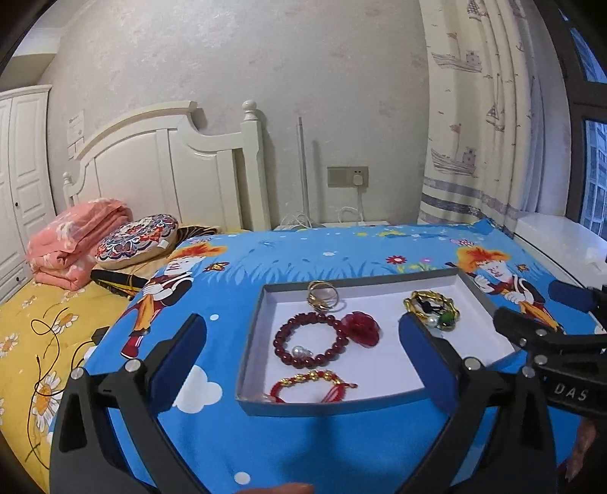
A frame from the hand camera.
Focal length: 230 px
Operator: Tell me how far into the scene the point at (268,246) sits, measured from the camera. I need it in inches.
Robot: Approx. 18.4 in.
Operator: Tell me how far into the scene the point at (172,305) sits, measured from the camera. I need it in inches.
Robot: Approx. 12.5 in.
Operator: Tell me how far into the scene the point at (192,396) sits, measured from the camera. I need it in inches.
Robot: Approx. 7.2 in.
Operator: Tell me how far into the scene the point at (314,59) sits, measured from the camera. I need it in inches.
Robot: Approx. 28.9 in.
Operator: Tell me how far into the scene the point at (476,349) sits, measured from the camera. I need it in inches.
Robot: Approx. 7.7 in.
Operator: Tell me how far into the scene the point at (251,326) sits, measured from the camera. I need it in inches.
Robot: Approx. 9.2 in.
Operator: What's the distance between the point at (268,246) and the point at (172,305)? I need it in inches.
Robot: Approx. 8.7 in.
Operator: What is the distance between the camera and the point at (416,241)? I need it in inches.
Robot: Approx. 18.0 in.
